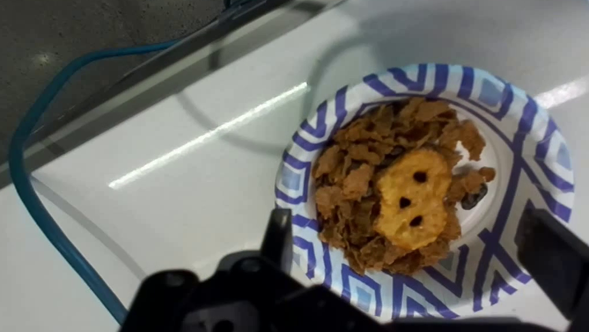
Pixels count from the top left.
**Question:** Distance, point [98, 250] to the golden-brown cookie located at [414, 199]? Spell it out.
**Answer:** twenty-two centimetres

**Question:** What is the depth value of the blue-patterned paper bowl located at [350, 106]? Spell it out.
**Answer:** twenty centimetres

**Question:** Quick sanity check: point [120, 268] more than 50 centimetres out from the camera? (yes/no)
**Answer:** no

